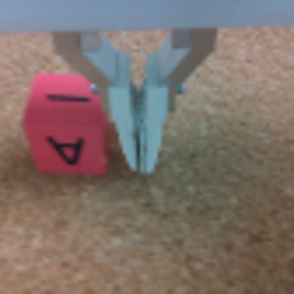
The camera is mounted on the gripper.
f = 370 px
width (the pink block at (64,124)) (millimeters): 33
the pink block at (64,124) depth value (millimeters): 162
